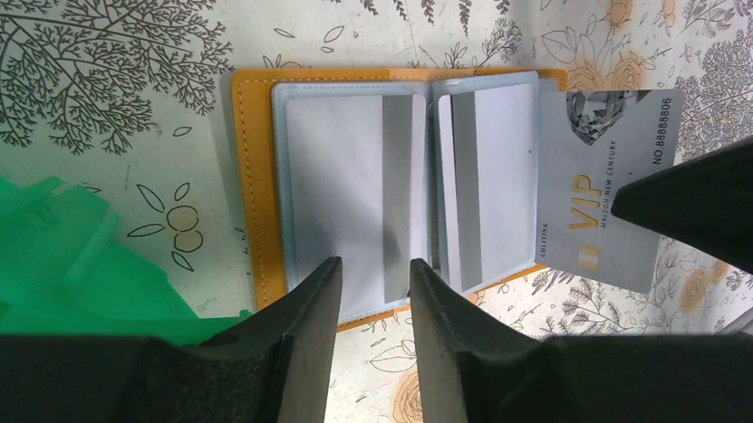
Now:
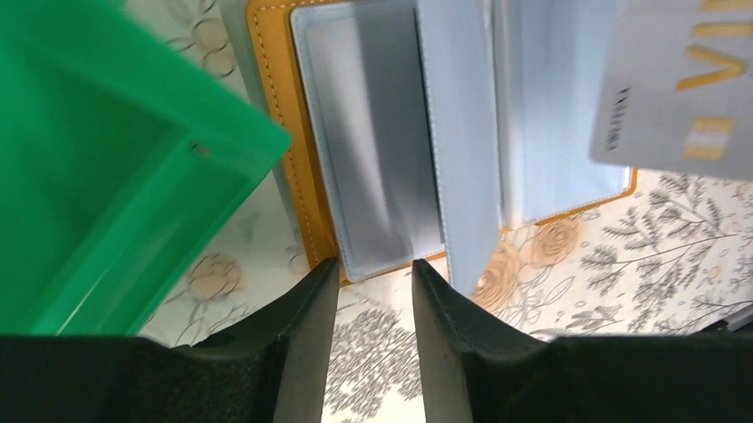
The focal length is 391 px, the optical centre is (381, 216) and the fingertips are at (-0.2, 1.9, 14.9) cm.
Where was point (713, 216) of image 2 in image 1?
[614, 314]
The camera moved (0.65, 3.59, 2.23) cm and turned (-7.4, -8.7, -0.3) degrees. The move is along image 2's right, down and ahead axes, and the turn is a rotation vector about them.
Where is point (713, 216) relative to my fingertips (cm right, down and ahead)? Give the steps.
Same point in image 1: (614, 314)
Lens distortion: small
Corrected for the turn = (614, 314) rotated by (7.4, 8.7, 0.3) degrees = (695, 271)
Disparity in y = 271 − 216 = 55 px
Pixels from centre = 271 − 216 = 55 px
Depth = (focal length × move down − pixels from centre × move ahead) ÷ disparity = (391 × 3.59 − 55 × 2.23) ÷ 55 = (1403.69 − 122.65) ÷ 55 = 1281.04 ÷ 55 = 23.3 cm
Right of the camera ≈ 20.1 cm
Down from the camera ≈ 0.0 cm
From the fingertips = (right, down, depth) − fingertips = (20.1, 0.0, 23.3) − (-0.2, 1.9, 14.9) = (20.3, -1.9, 8.4) cm
Would closing now pinch that exact spot? no
